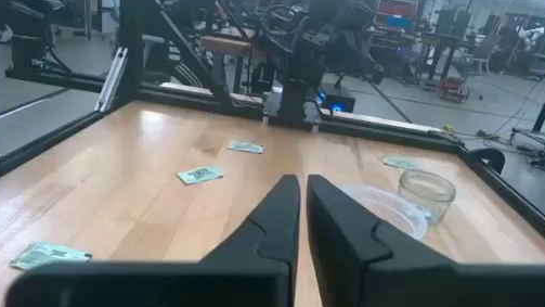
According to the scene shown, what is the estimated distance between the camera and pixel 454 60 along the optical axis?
13.642 ft

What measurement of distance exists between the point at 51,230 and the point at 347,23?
1.703ft

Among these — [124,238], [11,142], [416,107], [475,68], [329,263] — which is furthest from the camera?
[475,68]

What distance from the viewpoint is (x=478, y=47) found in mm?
4062

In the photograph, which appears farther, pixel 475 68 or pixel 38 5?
pixel 475 68

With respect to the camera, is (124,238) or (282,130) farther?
(282,130)

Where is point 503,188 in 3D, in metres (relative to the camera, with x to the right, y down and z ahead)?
(0.387, 0.058, 0.596)

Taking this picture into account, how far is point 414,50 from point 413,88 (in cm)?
44.6

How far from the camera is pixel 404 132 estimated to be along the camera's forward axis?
0.802 metres

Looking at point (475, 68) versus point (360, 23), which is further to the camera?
point (475, 68)

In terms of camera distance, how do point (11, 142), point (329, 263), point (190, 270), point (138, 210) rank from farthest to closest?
point (11, 142)
point (138, 210)
point (329, 263)
point (190, 270)

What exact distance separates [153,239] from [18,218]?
140 mm

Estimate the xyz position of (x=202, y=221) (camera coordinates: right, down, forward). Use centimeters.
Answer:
(-8.0, 7.7, 40.2)

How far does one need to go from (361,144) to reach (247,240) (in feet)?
2.260

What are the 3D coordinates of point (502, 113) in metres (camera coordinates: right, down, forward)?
(2.694, -0.473, 4.136)

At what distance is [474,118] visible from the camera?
3.896 meters

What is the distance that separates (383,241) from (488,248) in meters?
0.463

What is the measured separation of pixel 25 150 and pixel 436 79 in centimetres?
446.4

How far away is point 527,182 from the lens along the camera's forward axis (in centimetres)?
300.1

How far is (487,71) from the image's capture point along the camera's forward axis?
409.0 cm

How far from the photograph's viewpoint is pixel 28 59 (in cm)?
74.0

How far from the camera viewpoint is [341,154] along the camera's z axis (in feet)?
2.167

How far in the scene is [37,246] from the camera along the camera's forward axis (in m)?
0.327
